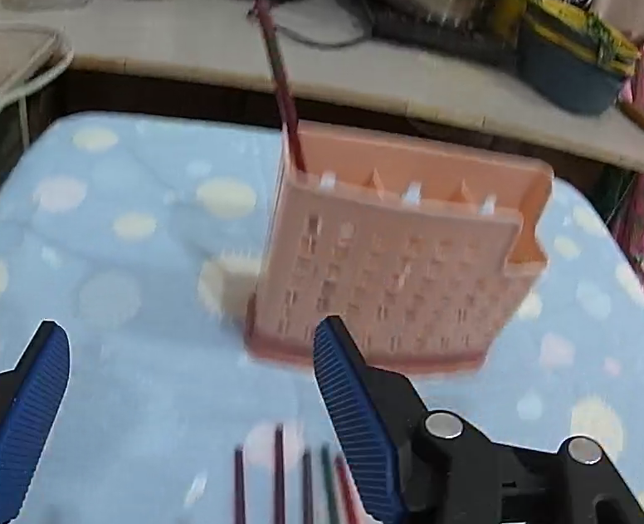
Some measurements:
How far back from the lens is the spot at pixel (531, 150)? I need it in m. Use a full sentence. Along the camera's viewing axis, the spot at pixel (531, 150) is 0.766 m out.
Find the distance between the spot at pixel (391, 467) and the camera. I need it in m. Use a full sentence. The z-distance from the camera to the spot at pixel (391, 467) is 0.079 m.
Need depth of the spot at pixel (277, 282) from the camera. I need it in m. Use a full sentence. Measured from the camera, the spot at pixel (277, 282) is 0.301 m away.
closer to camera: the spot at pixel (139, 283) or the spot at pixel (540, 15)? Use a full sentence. In this photo, of the spot at pixel (139, 283) and the spot at pixel (540, 15), the one closer to the camera is the spot at pixel (139, 283).
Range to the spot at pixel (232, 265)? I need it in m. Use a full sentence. In this image, the depth of the spot at pixel (232, 265) is roughly 0.400 m.
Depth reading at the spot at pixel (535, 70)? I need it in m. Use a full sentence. From the viewpoint of this photo, the spot at pixel (535, 70) is 0.787 m away.
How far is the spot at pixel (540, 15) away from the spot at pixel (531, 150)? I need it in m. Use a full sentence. The segment joining the spot at pixel (540, 15) and the spot at pixel (531, 150) has a length of 0.226 m.
